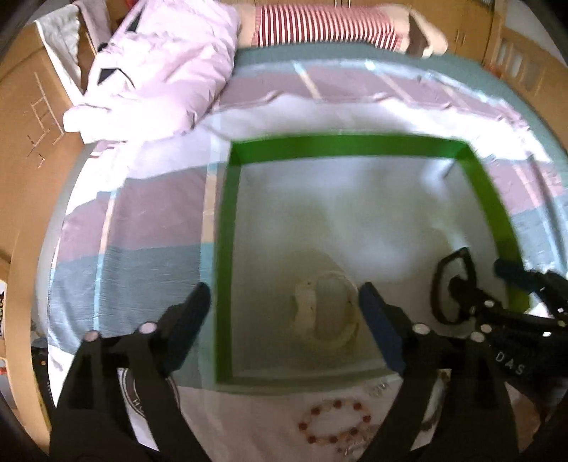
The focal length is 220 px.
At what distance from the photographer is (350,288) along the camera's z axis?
0.617 ft

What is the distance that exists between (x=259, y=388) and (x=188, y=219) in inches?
7.96

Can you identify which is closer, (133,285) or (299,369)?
(299,369)

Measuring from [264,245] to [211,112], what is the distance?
0.294 m

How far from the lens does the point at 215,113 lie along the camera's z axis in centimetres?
35.2

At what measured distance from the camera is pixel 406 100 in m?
0.340

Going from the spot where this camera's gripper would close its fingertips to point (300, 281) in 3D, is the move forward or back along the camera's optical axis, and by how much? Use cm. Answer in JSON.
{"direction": "forward", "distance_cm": 6.5}

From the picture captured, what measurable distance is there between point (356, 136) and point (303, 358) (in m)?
0.208

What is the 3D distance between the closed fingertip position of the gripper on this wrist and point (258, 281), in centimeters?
7.5

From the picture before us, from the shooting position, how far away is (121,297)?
197mm

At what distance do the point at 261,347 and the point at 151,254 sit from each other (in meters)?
0.164

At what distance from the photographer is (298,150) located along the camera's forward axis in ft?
0.673

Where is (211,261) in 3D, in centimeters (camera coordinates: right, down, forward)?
(-7.5, 3.7, 21.5)

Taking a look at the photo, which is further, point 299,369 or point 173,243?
point 173,243

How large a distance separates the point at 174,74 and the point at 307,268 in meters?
0.435

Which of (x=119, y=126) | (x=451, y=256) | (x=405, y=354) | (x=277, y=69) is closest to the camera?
(x=405, y=354)

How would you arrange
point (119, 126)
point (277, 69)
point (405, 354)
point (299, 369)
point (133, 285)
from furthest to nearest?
point (277, 69) → point (119, 126) → point (133, 285) → point (299, 369) → point (405, 354)

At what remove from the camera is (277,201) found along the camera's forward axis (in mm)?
238

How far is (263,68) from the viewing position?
17.22 inches

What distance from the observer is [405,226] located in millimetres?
211

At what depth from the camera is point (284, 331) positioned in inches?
6.94

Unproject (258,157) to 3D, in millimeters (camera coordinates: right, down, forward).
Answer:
(-25, -69, 211)

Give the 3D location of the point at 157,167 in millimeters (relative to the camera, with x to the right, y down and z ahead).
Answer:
(-200, -92, 296)

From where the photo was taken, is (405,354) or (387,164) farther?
(387,164)

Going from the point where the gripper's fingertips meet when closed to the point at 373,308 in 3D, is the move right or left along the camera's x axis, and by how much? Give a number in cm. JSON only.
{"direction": "right", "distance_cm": 4.3}

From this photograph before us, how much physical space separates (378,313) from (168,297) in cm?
20.1

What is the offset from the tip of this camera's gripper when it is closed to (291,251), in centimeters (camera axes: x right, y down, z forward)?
(0.8, -1.1, 8.0)
